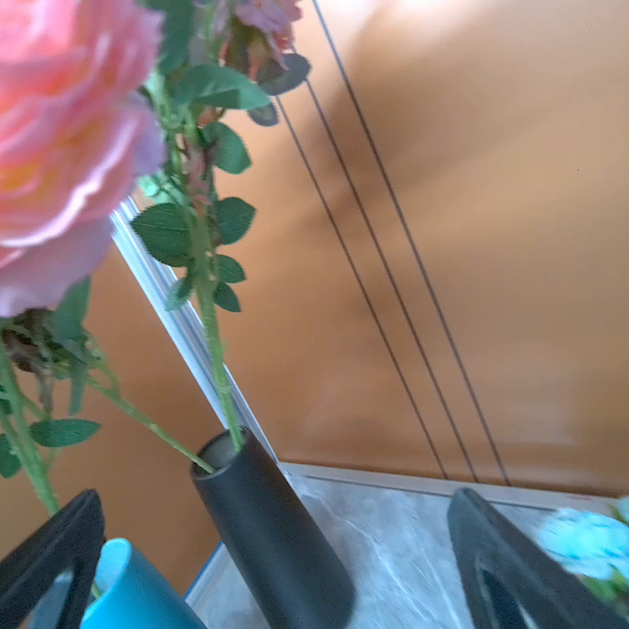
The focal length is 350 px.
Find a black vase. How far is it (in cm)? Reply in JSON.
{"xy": [281, 551], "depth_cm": 33.4}
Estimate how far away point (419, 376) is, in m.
0.431
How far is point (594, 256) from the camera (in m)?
0.287
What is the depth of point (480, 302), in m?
0.353
